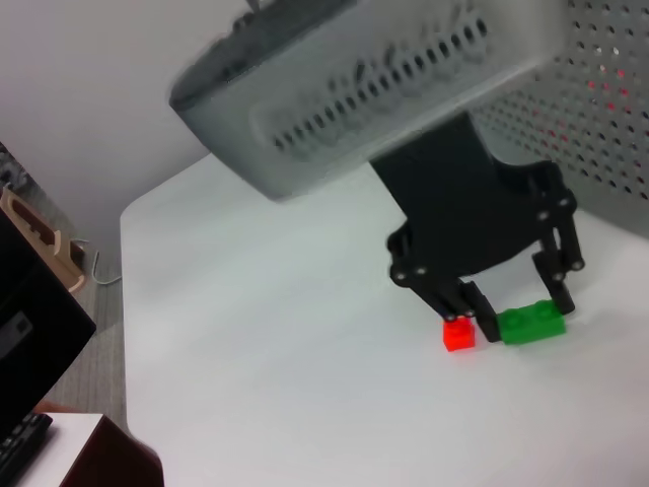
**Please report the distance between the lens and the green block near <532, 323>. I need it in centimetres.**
31.9 centimetres.

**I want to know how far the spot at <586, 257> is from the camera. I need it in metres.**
0.351 metres.

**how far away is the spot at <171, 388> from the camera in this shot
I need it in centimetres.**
43.7 centimetres.

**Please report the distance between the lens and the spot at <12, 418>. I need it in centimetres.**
71.9 centimetres.

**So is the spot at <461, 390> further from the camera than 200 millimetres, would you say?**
Yes.

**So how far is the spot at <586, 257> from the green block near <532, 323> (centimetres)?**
6.2 centimetres.

